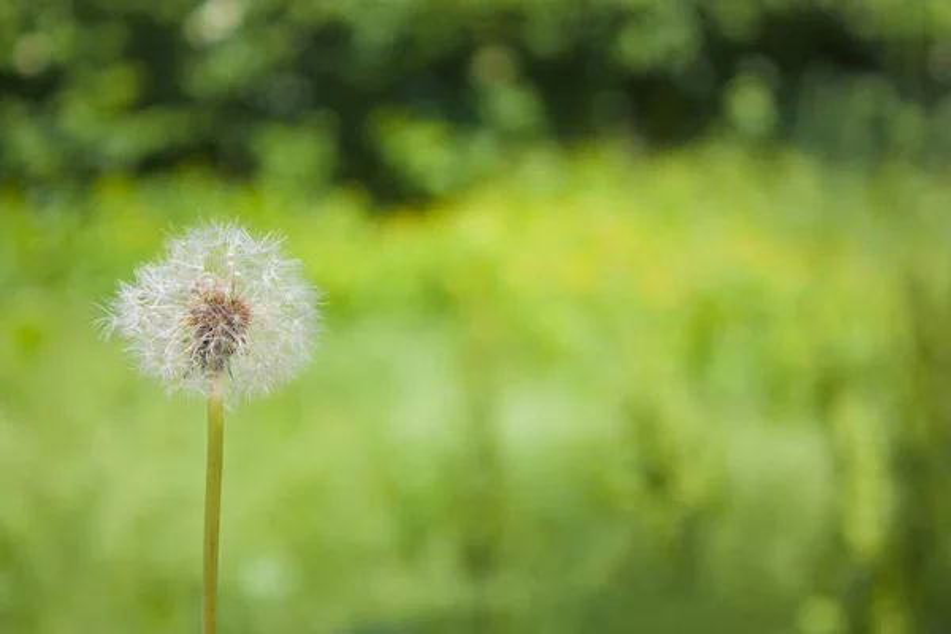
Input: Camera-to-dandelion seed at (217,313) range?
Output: I'd say 357 mm.
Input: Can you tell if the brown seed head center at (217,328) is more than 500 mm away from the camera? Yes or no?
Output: No
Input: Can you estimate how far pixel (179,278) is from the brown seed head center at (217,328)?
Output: That's roughly 19 mm.
